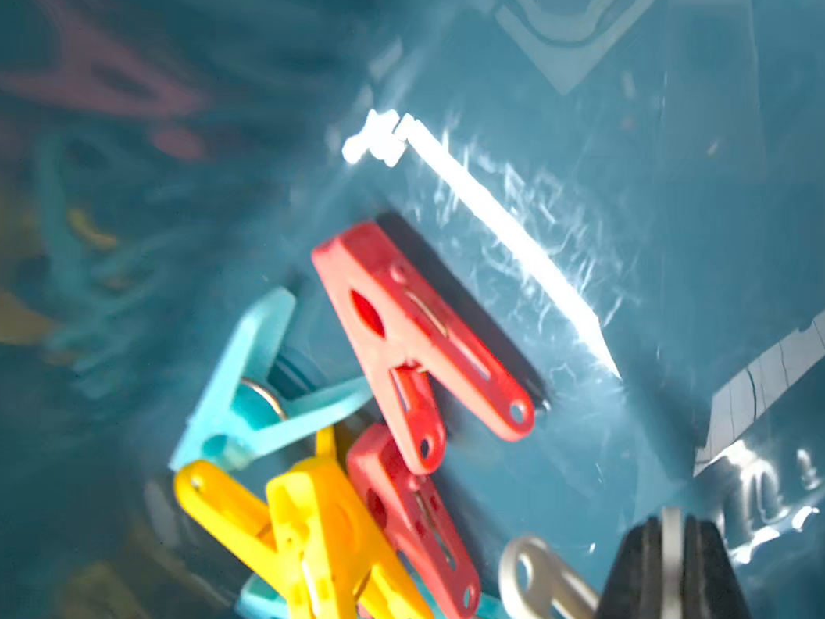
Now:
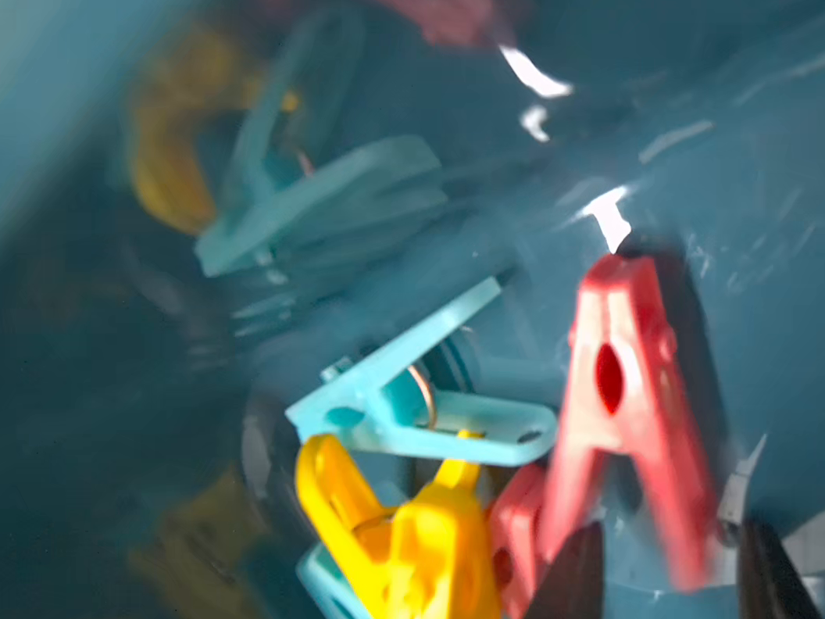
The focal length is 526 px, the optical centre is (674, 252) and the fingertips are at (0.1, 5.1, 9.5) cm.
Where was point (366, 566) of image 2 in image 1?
[274, 559]
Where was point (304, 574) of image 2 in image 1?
[242, 609]
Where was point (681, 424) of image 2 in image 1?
[442, 324]
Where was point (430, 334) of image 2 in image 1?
[242, 344]
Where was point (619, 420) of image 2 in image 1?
[392, 340]
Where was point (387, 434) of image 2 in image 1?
[249, 443]
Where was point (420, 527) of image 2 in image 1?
[290, 492]
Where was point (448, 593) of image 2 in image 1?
[321, 527]
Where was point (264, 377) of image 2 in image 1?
[144, 452]
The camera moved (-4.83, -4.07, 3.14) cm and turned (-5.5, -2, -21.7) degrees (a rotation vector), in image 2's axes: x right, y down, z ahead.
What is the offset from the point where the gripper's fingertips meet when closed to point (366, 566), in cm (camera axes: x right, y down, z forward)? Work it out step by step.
In image 1: (274, 559)
Lens distortion: small
Corrected for the turn = (274, 559) rotated by (5.5, 2, 21.7) degrees = (245, 336)
Parallax in y = 336 - 566 = -230 px
Pixels from centre = 336 - 252 = 84 px
Depth = (focal length * move down - pixels from centre * move ahead) / parallax = (526 * (-4.07) - 84 * 3.14) / (-230) = (-2140.82 - 263.76) / (-230) = -2404.58 / (-230) = 10.5 cm
Right of the camera: about -6.2 cm
Down from the camera: about 5.9 cm
Offset = (right, down, depth) - fingertips = (-6.2, 5.9, 10.5) - (0.1, 5.1, 9.5) = (-6.3, 0.8, 1.0) cm
Between the fingers? no
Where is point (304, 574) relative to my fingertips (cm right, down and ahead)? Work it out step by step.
In image 1: (242, 609)
Lens distortion: small
Corrected for the turn = (242, 609) rotated by (5.5, 2, 21.7) degrees = (205, 367)
Parallax in y = 367 - 574 = -207 px
Pixels from centre = 367 - 252 = 115 px
Depth = (focal length * move down - pixels from centre * move ahead) / parallax = (526 * (-4.07) - 115 * 3.14) / (-207) = (-2140.82 - 361.1) / (-207) = -2501.92 / (-207) = 12.1 cm
Right of the camera: about -8.5 cm
Down from the camera: about 6.9 cm
Offset = (right, down, depth) - fingertips = (-8.5, 6.9, 12.1) - (0.1, 5.1, 9.5) = (-8.6, 1.8, 2.6) cm
Between the fingers? no
